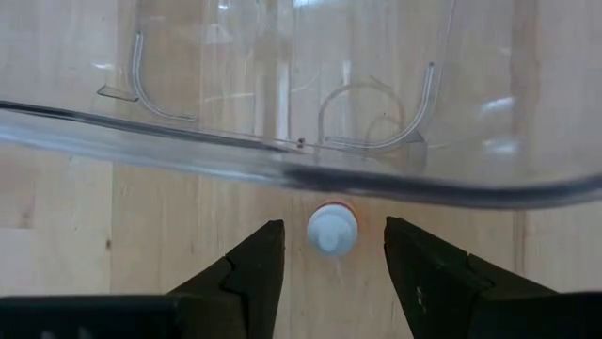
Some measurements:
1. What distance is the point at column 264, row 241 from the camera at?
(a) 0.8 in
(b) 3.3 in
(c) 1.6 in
(b)
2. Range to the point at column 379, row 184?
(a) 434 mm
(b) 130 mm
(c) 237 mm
(b)
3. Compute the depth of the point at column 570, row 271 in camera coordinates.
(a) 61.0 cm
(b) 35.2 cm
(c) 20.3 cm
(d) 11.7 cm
(d)
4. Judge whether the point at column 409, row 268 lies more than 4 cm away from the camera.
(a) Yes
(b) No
(a)
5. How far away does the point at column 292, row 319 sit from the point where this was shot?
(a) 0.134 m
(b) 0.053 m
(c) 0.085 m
(a)
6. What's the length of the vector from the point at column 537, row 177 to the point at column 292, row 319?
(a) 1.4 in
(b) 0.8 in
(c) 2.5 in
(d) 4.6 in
(d)
